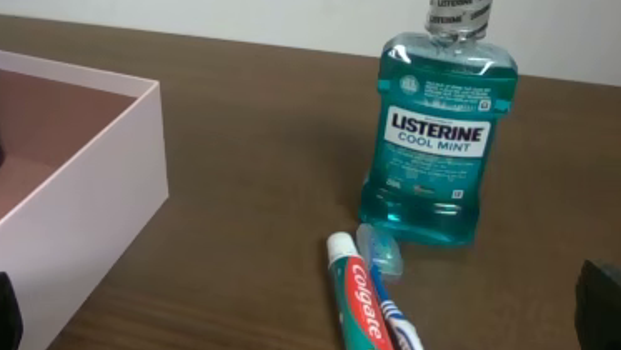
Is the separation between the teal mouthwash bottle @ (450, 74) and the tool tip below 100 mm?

no

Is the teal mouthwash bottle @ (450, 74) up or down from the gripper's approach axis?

down

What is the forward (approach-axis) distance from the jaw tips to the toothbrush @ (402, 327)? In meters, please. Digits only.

0.135

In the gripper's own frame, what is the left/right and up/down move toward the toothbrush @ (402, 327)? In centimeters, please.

6.4 to the right, 15.1 down

